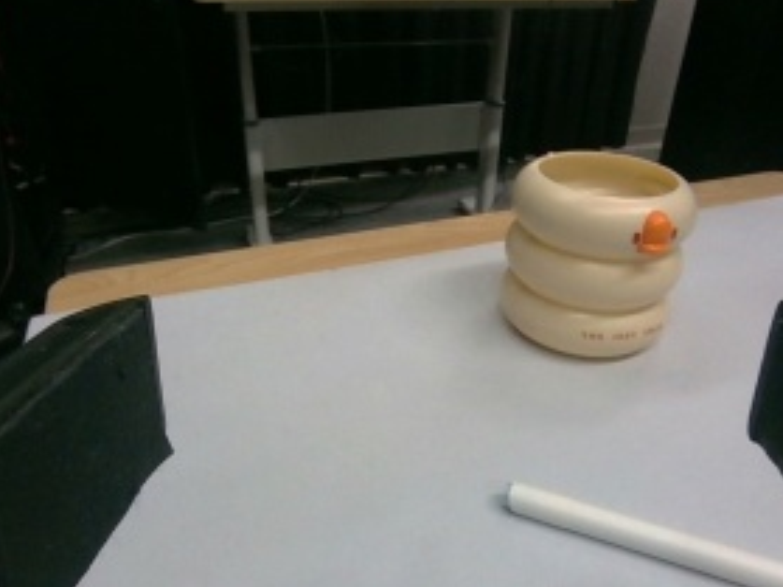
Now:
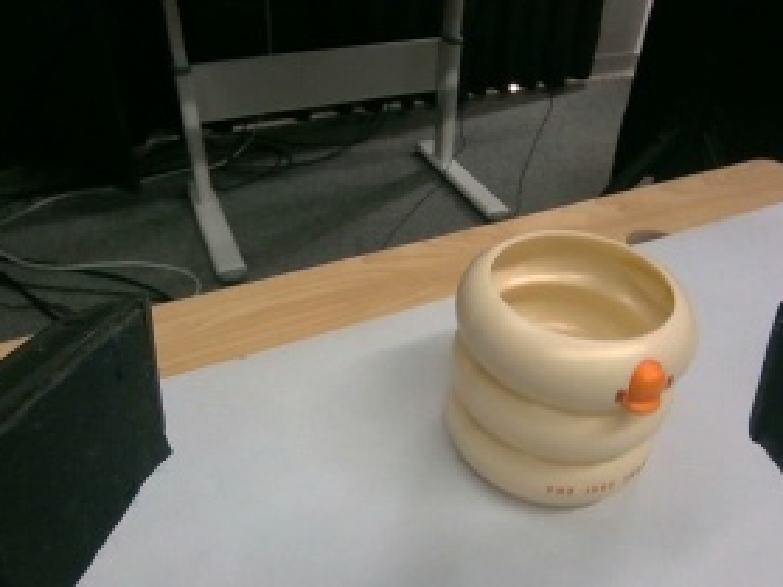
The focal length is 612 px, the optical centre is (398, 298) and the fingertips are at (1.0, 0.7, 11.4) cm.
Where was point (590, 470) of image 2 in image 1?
[617, 320]
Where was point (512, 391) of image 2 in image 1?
[553, 248]
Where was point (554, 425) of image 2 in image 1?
[586, 272]
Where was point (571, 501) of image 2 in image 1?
[603, 352]
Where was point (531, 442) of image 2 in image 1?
[568, 292]
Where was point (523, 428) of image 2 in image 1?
[562, 278]
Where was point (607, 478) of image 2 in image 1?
[631, 328]
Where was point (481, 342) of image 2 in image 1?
[530, 213]
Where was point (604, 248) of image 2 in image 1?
[628, 165]
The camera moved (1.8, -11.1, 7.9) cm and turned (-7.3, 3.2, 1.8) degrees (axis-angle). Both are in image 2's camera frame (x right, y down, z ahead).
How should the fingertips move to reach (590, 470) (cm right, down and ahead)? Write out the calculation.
Match in image 1: (617, 320)
Lens distortion: small
With the camera's turn undone = (617, 320) rotated by (7.3, -3.2, -1.8) degrees = (579, 236)
Disparity in y = 236 - 470 = -234 px
Pixels from centre = 236 - 298 = -62 px
Depth = (focal length * move down - pixels from centre * move ahead) / disparity = (612 * (-11.1) - (-62) * 7.9) / (-234) = (-6793.2 - (-489.8)) / (-234) = -6303.4 / (-234) = 26.9 cm
Right of the camera = (x - centre x) * depth / focal length = (590 - 398) * 26.9 / 612 = 8.4 cm
Down from the camera = (y - centre y) * depth / focal length = (470 - 298) * 26.9 / 612 = 7.6 cm
Offset = (right, down, depth) - fingertips = (8.4, 7.6, 26.9) - (1.0, 0.7, 11.4) = (7.4, 6.9, 15.5) cm
Is that point where the fingertips would close? no
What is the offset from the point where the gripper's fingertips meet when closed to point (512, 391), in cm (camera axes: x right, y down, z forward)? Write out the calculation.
Match in image 1: (553, 248)
Lens distortion: small
With the camera's turn undone = (553, 248) rotated by (7.3, -3.2, -1.8) degrees = (517, 165)
Disparity in y = 165 - 391 = -226 px
Pixels from centre = 165 - 298 = -133 px
Depth = (focal length * move down - pixels from centre * move ahead) / disparity = (612 * (-11.1) - (-133) * 7.9) / (-226) = (-6793.2 - (-1050.7)) / (-226) = -5742.5 / (-226) = 25.4 cm
Right of the camera = (x - centre x) * depth / focal length = (512 - 398) * 25.4 / 612 = 4.7 cm
Down from the camera = (y - centre y) * depth / focal length = (391 - 298) * 25.4 / 612 = 3.9 cm
Offset = (right, down, depth) - fingertips = (4.7, 3.9, 25.4) - (1.0, 0.7, 11.4) = (3.7, 3.2, 14.0) cm
Is that point where the fingertips would close? no
